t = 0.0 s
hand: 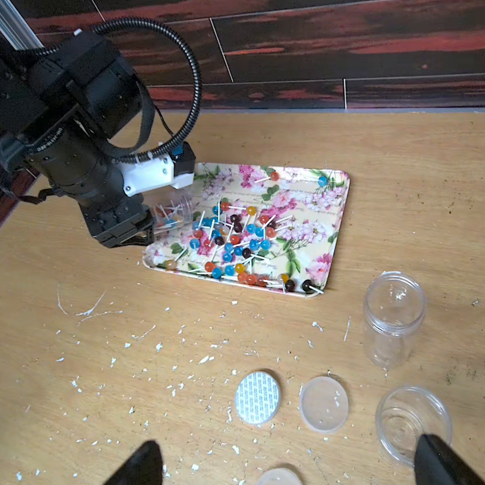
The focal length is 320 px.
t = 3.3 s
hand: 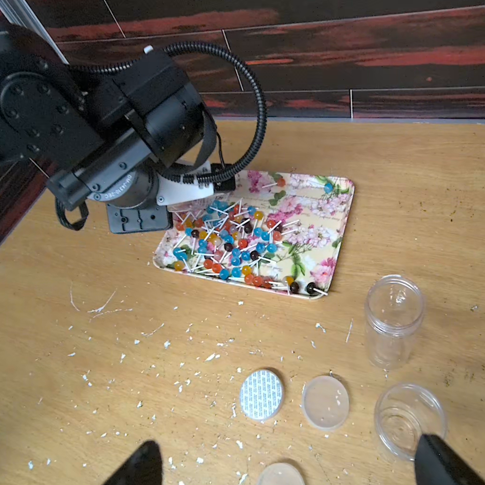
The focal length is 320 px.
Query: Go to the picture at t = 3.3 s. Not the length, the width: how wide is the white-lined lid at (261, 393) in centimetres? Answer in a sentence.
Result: The width of the white-lined lid at (261, 393) is 5.4 centimeters.
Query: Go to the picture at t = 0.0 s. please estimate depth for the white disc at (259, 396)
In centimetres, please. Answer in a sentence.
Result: The camera's distance to the white disc at (259, 396) comes out to 37.2 centimeters.
